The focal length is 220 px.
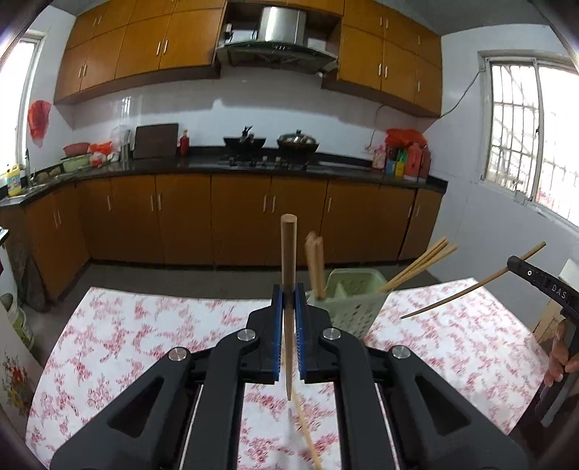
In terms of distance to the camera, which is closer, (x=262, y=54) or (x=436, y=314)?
(x=436, y=314)

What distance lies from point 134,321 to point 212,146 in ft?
5.501

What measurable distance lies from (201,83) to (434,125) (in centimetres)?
220.0

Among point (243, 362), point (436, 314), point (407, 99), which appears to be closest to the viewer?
point (243, 362)

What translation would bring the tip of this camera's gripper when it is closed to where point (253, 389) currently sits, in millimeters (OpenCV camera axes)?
(-54, 201, 146)

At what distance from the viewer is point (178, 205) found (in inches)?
51.86

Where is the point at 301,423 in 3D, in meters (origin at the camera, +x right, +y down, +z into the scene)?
(0.018, 0.264, 0.229)

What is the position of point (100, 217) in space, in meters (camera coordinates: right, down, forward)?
(-1.390, -0.133, 1.204)

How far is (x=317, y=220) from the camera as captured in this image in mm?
1556

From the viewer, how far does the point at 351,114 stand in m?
1.794

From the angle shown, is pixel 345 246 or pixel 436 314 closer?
pixel 436 314

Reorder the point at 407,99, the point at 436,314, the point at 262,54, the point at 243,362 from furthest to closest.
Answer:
the point at 407,99 → the point at 262,54 → the point at 436,314 → the point at 243,362

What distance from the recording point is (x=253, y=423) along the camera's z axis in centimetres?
22.4

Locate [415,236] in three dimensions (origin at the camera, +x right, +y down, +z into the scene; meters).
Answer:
(1.141, 0.010, 1.789)

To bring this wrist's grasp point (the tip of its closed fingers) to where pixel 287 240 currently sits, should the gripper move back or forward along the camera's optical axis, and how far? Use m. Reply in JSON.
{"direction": "back", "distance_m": 0.029}

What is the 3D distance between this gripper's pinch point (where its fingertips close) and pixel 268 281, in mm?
1478

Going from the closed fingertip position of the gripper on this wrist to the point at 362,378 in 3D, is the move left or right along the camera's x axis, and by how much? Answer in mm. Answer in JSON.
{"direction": "right", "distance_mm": 23}

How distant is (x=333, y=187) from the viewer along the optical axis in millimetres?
1472

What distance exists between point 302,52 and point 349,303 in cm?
158.6

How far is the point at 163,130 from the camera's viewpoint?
1.518 meters

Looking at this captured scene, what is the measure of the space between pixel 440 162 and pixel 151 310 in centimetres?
231.2

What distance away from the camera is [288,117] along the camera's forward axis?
5.657ft

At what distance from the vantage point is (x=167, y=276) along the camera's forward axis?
4.763 feet

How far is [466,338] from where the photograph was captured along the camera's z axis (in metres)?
0.370

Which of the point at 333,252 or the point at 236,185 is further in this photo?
the point at 333,252

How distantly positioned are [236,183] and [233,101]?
2.748 ft

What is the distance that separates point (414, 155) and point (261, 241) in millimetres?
1505
